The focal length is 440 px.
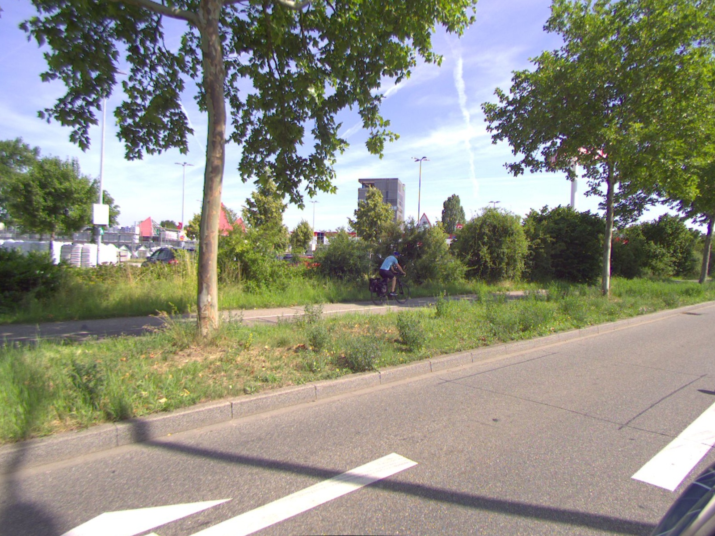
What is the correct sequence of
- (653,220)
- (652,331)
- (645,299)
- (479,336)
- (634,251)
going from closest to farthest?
(479,336) < (652,331) < (645,299) < (634,251) < (653,220)

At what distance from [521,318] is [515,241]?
1395 cm

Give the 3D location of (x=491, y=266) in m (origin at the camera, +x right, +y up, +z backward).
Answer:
(6.85, 0.08, -22.77)

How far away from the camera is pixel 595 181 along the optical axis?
56.0 ft

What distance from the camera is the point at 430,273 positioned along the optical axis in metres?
21.3

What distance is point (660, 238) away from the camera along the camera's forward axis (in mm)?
46011

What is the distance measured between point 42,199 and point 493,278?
28.7 meters

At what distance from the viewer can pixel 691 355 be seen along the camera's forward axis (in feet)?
24.6

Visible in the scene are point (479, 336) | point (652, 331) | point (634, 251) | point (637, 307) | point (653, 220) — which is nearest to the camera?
point (479, 336)

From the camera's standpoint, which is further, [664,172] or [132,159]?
[664,172]

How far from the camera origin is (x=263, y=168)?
369 inches

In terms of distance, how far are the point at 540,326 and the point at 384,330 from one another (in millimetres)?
3064

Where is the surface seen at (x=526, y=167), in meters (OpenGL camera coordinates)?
(6.34, 3.63, -16.72)

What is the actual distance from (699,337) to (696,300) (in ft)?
28.7

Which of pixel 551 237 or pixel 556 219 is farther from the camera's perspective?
pixel 556 219

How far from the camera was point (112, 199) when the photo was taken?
50.4m

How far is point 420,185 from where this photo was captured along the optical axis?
49196 millimetres

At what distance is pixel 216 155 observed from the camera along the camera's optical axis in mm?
5833

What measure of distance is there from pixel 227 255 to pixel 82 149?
306 inches

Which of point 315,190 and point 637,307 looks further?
point 637,307

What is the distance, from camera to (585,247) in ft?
95.0

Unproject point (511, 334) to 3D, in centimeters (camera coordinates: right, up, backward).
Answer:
(275, -115, -802)

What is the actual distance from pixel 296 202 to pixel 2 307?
24.0 feet
